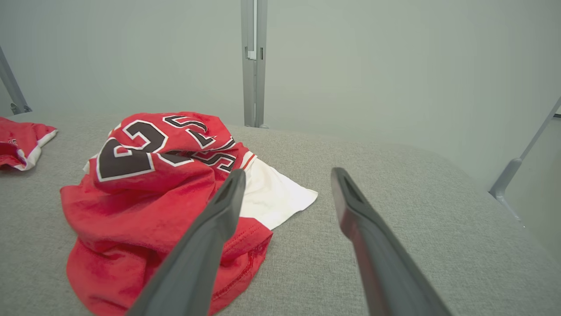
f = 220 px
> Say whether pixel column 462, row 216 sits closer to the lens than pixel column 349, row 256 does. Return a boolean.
False
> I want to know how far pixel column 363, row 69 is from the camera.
The depth is 64.2 centimetres.
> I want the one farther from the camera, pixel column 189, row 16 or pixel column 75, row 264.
It's pixel column 189, row 16.
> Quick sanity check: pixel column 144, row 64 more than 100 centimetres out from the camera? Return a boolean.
False
